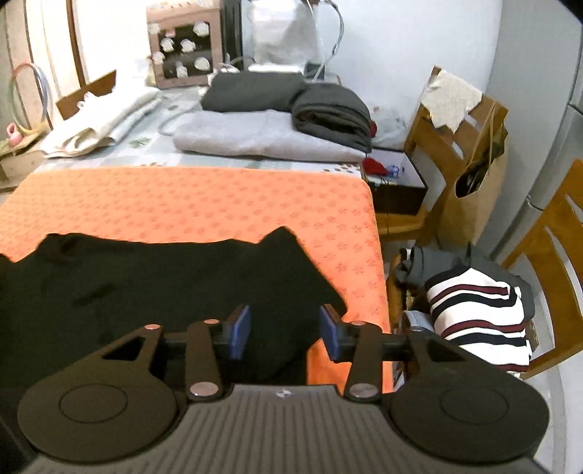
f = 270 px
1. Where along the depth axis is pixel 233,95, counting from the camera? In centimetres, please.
47.2 centimetres.
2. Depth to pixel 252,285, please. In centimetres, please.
Approximately 24.9 centimetres.
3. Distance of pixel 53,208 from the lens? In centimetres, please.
35.6 centimetres or so.
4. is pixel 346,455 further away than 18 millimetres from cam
Yep
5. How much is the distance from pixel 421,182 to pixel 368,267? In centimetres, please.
It comes to 69.6 centimetres.
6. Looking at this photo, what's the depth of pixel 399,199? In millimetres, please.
829 millimetres.
